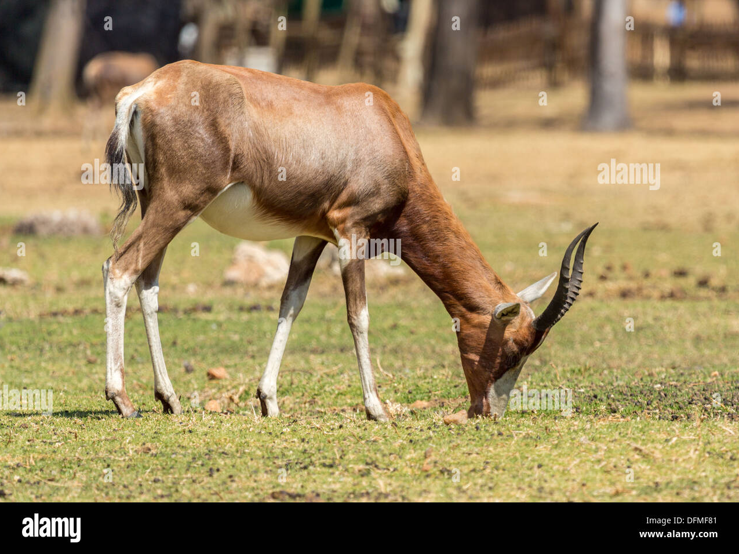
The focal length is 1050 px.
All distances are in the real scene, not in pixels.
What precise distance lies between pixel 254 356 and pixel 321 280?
3730 mm

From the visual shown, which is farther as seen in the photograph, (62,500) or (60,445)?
(60,445)

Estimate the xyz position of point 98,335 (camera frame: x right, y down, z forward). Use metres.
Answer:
(-2.57, 0.56, 10.02)

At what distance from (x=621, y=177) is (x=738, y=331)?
10.4m

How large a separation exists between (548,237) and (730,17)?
24638mm

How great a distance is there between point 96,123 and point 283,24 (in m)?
6.80

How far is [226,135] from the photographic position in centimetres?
641

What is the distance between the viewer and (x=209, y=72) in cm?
653

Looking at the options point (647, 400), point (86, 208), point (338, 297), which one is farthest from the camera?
point (86, 208)

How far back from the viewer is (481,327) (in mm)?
6769

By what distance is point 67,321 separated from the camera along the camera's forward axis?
412 inches

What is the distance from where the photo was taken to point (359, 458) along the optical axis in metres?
5.57

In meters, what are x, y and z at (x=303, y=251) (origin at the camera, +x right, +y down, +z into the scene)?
(-0.45, -0.17, 7.15)

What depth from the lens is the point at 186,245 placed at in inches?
571

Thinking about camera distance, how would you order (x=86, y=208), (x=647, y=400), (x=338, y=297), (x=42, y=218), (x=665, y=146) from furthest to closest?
(x=665, y=146)
(x=86, y=208)
(x=42, y=218)
(x=338, y=297)
(x=647, y=400)

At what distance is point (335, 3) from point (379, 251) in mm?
30778

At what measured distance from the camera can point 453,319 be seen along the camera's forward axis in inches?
269

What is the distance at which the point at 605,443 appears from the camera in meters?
5.74

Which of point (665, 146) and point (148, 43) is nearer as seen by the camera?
point (665, 146)

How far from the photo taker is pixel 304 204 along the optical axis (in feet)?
21.7

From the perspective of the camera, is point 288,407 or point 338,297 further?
point 338,297

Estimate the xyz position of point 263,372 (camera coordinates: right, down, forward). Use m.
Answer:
(-0.79, 0.71, 7.83)

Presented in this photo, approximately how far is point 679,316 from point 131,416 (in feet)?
20.7
